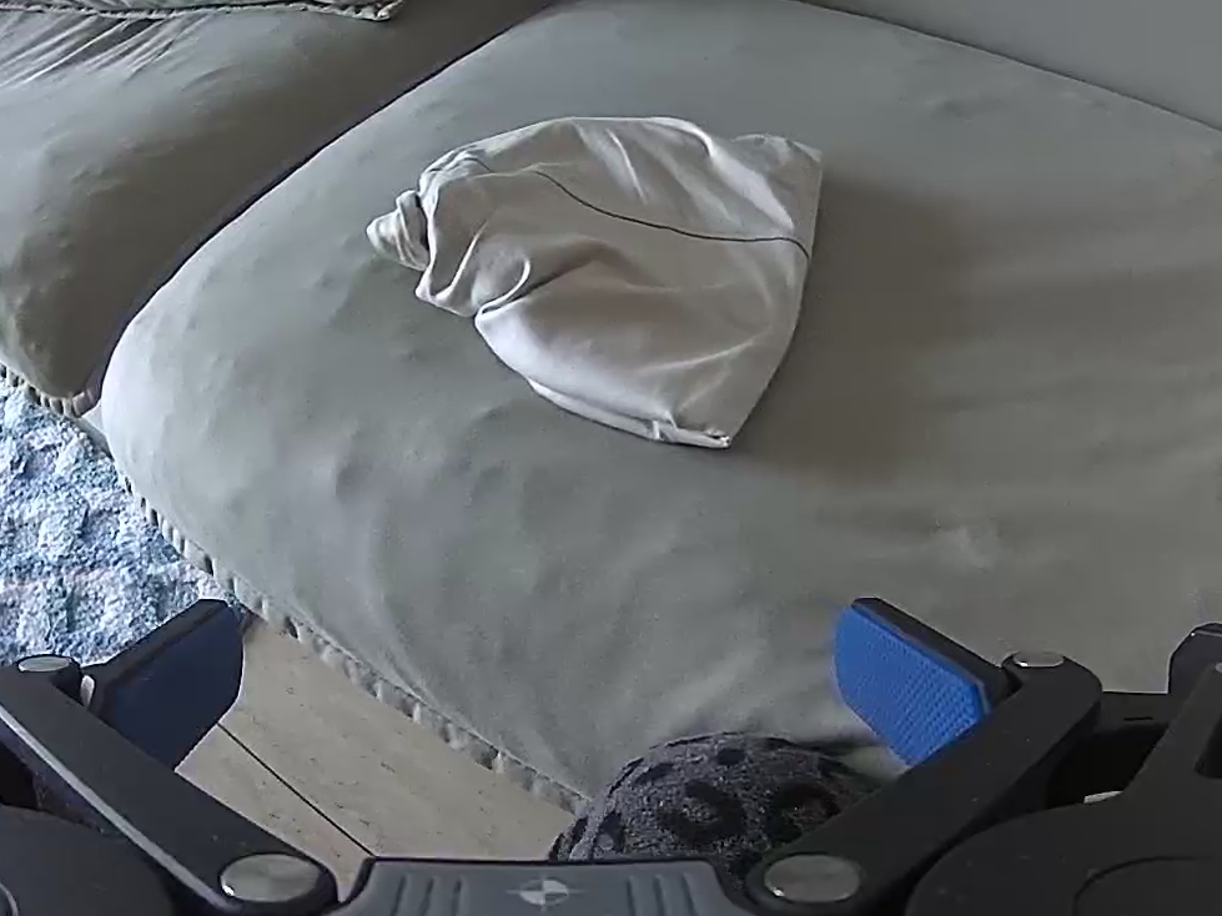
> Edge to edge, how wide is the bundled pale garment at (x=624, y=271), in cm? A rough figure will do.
That'd be about 22 centimetres.
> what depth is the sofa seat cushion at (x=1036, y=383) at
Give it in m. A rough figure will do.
The sofa seat cushion at (x=1036, y=383) sits about 0.40 metres away.
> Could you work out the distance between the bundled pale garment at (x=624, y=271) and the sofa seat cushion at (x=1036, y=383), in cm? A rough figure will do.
About 21 centimetres apart.
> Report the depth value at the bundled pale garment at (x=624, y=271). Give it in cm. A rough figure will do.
Around 43 centimetres.
